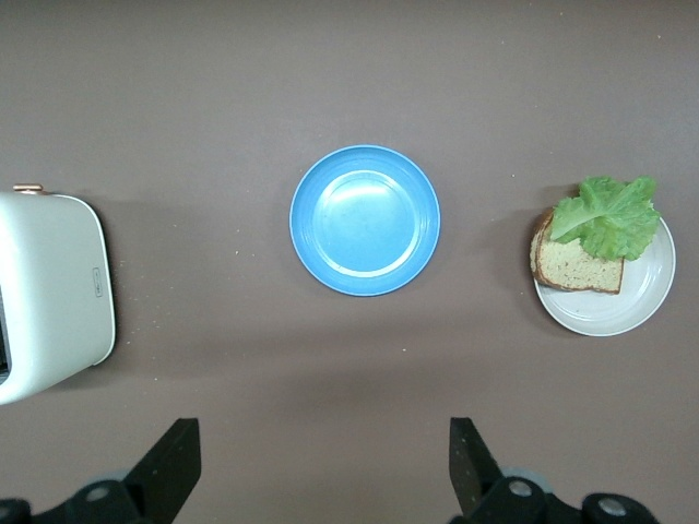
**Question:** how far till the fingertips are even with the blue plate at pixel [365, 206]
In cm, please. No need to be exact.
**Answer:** 42

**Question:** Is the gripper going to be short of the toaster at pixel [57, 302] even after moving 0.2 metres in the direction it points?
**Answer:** Yes

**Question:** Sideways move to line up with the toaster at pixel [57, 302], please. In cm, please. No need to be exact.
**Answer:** left: 31

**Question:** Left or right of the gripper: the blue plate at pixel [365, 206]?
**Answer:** right

